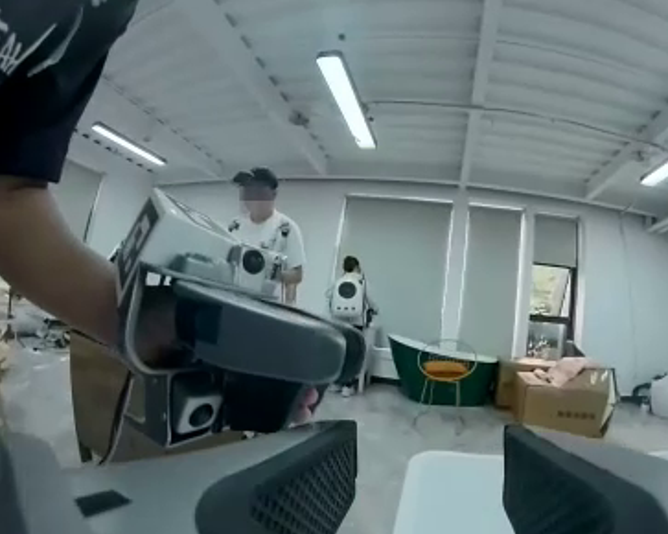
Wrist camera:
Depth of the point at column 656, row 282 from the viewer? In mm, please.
About 2335 mm from the camera.
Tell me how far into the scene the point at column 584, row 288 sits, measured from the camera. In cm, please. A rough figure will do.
It's 284 cm away.
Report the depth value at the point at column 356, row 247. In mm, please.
Estimated at 4117 mm.
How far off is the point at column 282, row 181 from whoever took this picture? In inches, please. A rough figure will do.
Its depth is about 185 in.
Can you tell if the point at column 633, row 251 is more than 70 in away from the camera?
yes
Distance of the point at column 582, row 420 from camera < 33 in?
no
